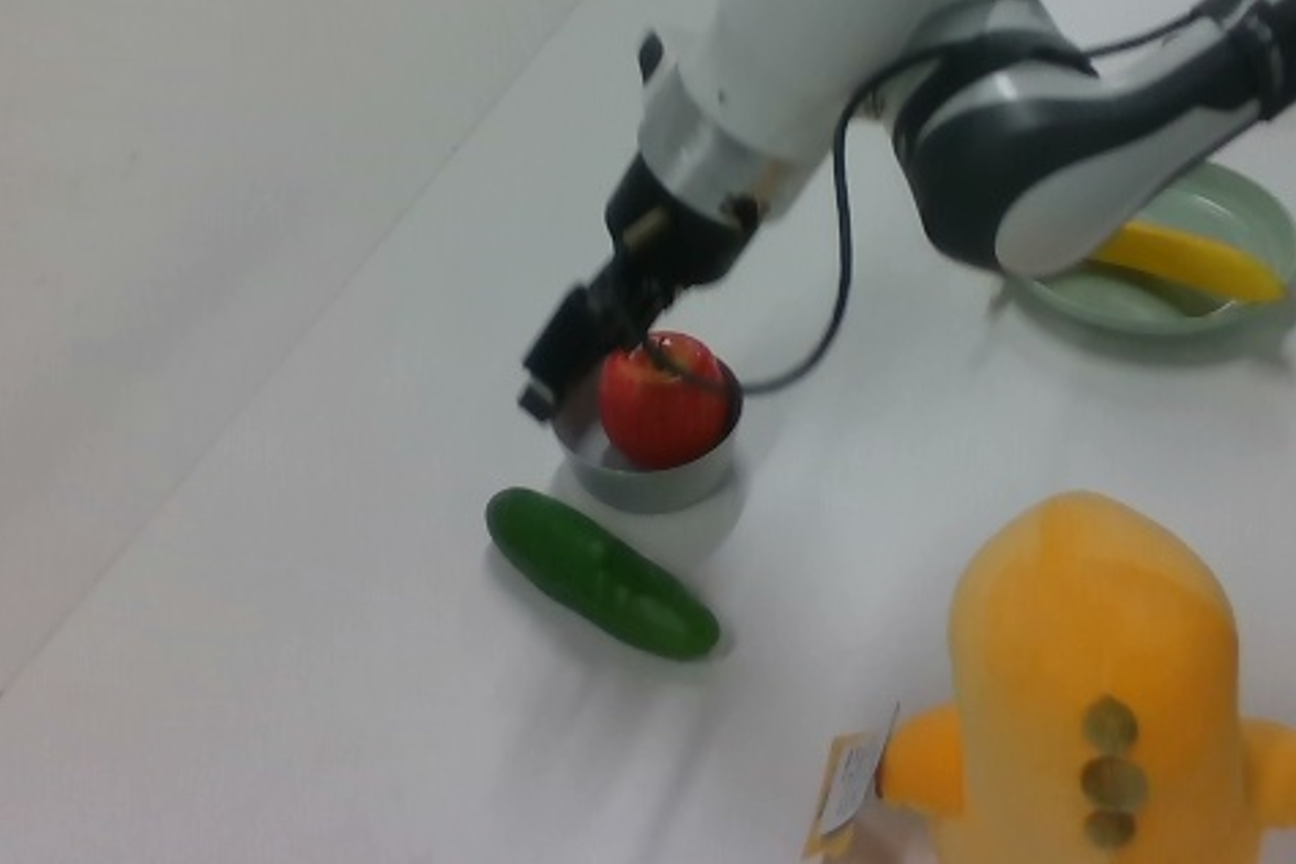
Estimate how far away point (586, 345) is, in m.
0.825
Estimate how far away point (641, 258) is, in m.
0.829
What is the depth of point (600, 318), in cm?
82.0
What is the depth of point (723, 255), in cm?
82.7
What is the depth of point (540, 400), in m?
0.876
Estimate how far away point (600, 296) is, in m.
0.834
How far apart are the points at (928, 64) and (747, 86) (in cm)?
8.4
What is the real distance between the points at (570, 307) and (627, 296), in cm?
3.4
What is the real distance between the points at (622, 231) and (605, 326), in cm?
4.9
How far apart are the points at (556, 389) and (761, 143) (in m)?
0.174
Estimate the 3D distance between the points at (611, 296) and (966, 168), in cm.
20.7
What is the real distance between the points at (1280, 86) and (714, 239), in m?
0.269
